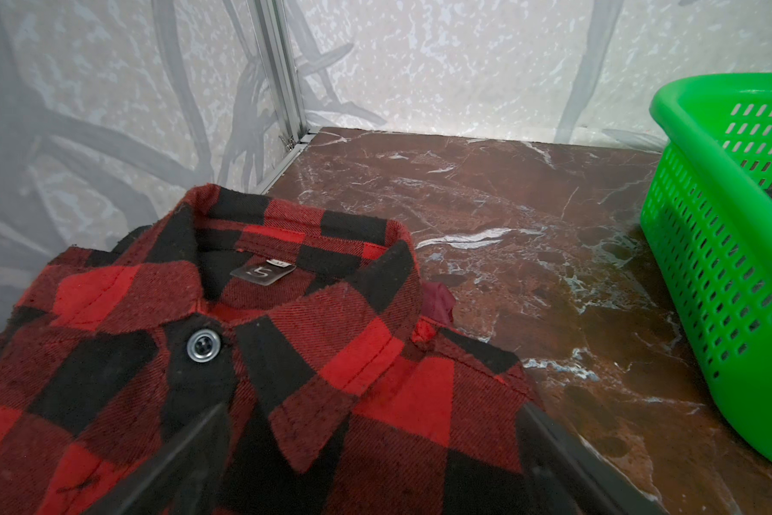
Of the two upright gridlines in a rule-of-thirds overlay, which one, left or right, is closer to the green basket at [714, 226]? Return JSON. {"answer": "right"}
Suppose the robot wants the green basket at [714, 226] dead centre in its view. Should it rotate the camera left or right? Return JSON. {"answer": "right"}
